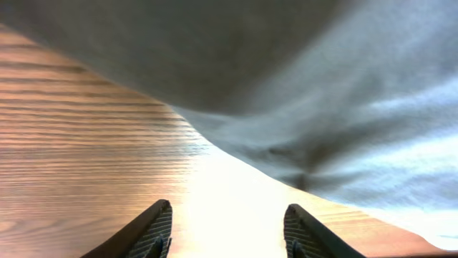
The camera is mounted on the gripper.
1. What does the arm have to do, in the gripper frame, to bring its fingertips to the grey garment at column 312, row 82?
Right: 29 mm / up: 52 mm / forward: 8 mm.
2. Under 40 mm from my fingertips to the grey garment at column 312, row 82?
No.
